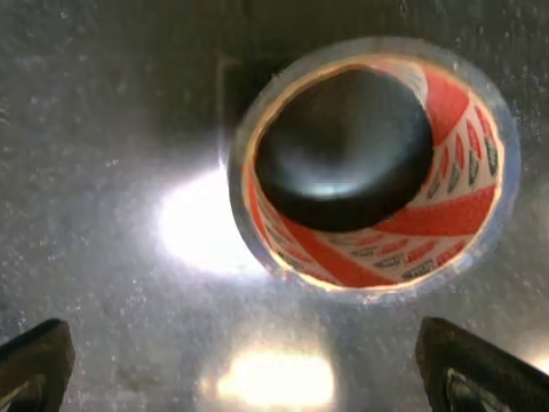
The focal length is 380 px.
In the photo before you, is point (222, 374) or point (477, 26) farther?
point (222, 374)

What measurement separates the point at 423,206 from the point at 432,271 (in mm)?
41

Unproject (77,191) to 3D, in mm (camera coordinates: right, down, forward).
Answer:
(-95, -7, 173)

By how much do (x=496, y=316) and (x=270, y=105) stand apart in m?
0.16

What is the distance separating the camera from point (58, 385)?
8.6 centimetres

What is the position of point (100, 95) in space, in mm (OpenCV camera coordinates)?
(-77, -49, 160)

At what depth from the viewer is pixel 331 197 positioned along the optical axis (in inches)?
6.83

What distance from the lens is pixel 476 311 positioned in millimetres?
192

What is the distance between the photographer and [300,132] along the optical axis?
164 mm

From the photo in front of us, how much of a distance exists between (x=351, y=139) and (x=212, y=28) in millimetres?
74

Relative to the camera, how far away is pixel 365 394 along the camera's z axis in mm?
208

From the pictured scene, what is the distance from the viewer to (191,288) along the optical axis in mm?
189

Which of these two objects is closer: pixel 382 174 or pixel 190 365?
pixel 382 174

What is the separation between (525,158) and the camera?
0.551 ft

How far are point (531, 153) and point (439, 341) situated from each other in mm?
117

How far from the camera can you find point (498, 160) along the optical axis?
118 mm
